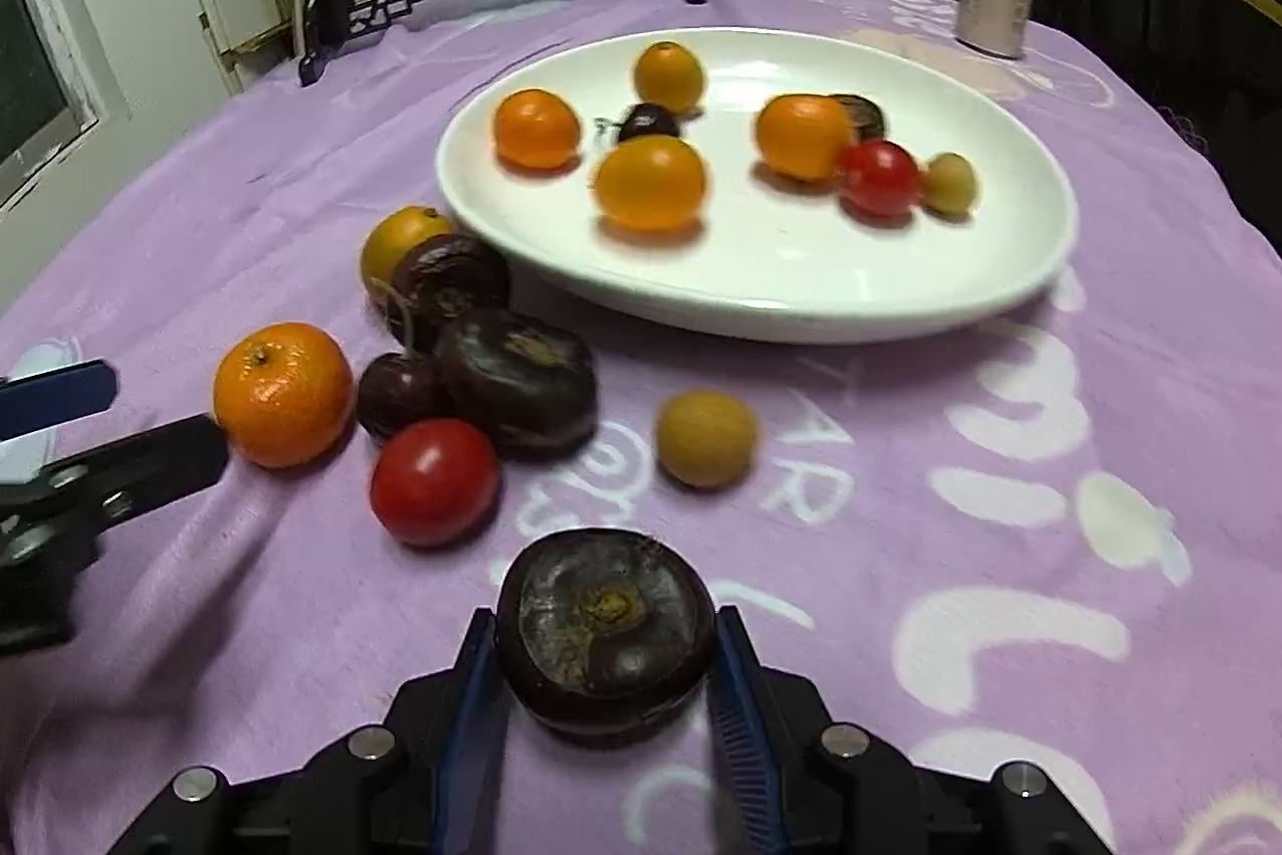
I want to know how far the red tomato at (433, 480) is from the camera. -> 0.139 m
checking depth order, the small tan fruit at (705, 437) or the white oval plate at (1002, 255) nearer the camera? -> the small tan fruit
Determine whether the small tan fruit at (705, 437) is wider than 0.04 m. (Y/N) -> N
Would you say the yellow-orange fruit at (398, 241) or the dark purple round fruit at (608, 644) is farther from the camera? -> the yellow-orange fruit
